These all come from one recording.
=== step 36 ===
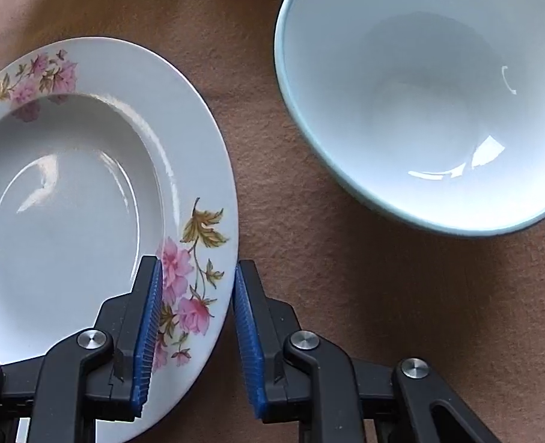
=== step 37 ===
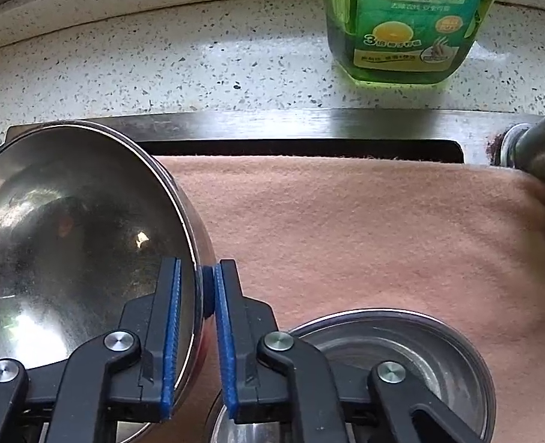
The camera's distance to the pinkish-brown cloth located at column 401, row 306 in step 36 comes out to 13.7 centimeters.
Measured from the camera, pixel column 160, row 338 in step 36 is 12.3 centimeters away.
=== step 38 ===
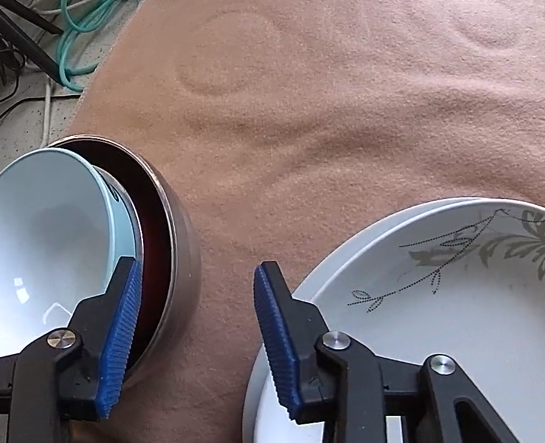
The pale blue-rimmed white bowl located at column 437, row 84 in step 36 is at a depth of 13.3 centimeters.
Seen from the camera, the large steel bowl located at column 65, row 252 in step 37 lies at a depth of 15.7 centimeters.
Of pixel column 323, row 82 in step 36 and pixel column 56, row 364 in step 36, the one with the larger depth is pixel column 323, row 82 in step 36.
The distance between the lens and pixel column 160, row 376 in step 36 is 12.0 centimeters.
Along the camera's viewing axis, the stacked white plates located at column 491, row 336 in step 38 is 15.3 centimeters out.
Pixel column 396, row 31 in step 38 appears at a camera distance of 23.5 centimeters.
